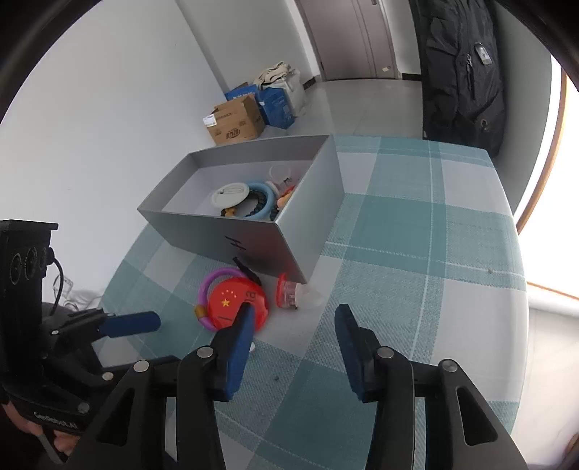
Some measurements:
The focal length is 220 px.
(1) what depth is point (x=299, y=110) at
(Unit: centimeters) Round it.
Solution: Maybe 137 centimeters.
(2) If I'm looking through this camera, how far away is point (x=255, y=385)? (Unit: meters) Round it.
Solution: Somewhere near 0.12 meters.
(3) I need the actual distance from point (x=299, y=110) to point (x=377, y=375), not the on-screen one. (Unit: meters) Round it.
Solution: The distance is about 1.67 meters.
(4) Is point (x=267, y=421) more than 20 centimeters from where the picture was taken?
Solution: No
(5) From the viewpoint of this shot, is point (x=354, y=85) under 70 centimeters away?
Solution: No
